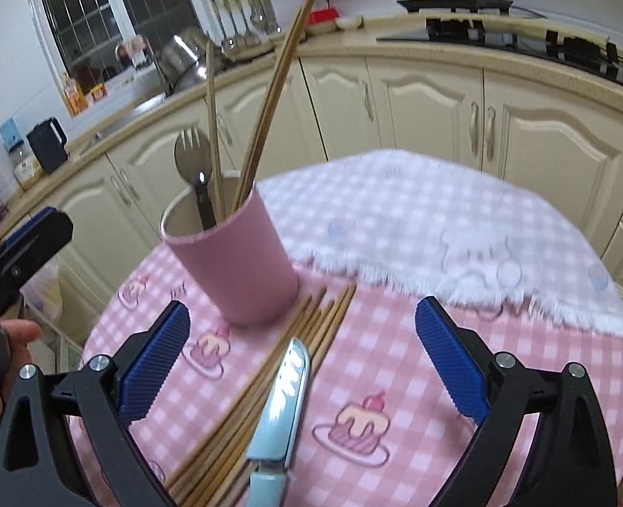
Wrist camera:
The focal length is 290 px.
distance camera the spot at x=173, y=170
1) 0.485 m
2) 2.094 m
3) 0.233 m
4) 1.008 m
4
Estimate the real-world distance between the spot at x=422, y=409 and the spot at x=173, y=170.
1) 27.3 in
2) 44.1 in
2
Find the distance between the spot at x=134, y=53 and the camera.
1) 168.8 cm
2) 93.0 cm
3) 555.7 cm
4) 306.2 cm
2
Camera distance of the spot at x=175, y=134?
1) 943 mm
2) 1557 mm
1
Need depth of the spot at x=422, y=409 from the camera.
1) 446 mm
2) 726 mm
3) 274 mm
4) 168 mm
4
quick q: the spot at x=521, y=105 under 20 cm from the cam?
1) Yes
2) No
2
